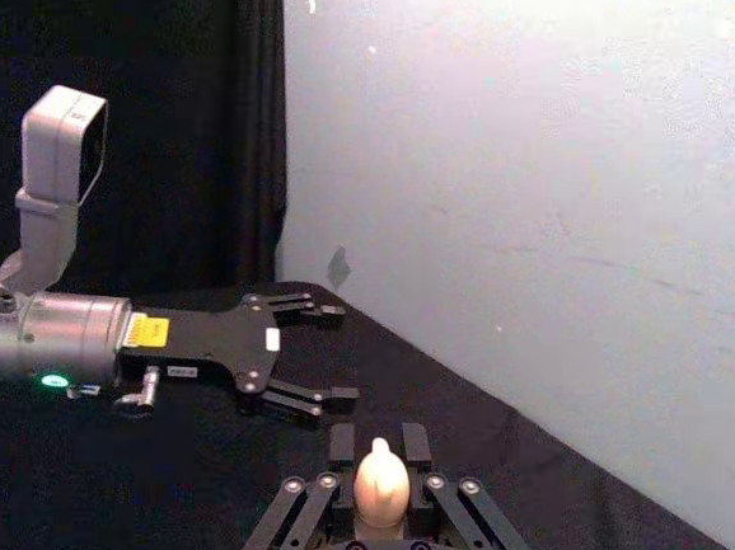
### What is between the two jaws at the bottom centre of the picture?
A pale, egg-shaped object with a knobbed top

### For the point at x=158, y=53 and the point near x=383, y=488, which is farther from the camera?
the point at x=158, y=53

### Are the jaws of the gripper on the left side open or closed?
The jaws are open.

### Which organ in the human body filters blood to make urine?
The kidney

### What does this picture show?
A robot arm with a black gripper reaches in from the left over a black surface, while another gripper at the bottom has a pale, rounded object between its jaws, with a dark curtain and a pale wall behind.

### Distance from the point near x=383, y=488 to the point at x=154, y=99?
865 millimeters

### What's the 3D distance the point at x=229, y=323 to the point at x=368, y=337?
358 millimeters

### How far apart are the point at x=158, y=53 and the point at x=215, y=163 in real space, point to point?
200 millimeters

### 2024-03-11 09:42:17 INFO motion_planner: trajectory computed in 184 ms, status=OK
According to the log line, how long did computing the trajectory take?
184 ms

